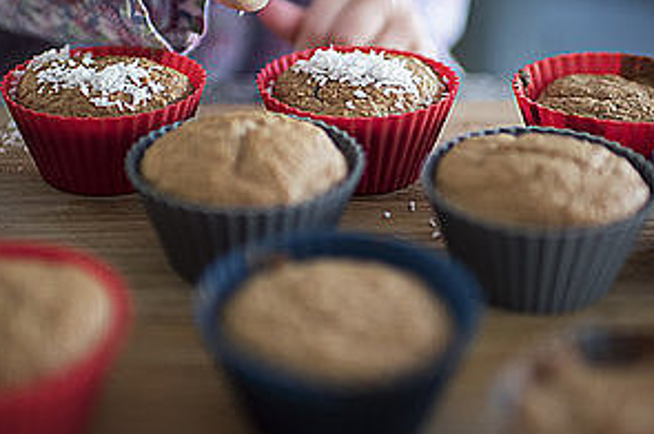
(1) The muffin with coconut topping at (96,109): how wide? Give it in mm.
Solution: 66 mm
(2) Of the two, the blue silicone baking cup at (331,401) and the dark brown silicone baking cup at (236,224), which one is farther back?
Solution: the dark brown silicone baking cup
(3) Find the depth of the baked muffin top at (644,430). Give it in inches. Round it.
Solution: 13 in
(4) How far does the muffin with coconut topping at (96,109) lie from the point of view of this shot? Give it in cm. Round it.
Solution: 50 cm
